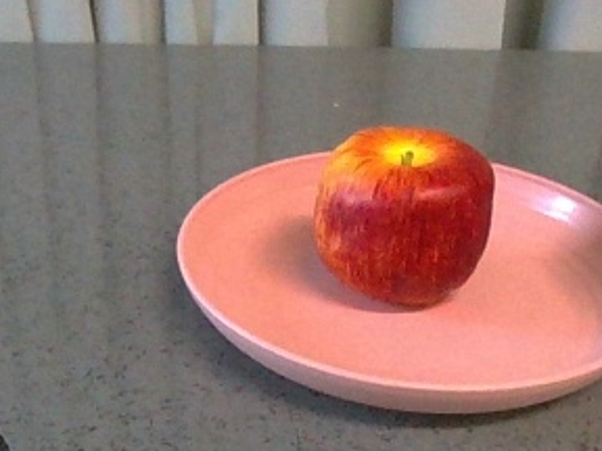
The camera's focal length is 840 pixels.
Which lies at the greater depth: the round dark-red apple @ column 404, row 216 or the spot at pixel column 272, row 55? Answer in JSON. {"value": "spot at pixel column 272, row 55"}
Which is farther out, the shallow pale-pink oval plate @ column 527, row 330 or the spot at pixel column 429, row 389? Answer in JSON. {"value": "shallow pale-pink oval plate @ column 527, row 330"}
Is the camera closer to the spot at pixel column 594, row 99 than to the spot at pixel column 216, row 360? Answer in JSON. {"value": false}
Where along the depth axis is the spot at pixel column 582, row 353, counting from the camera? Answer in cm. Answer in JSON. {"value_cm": 31.3}
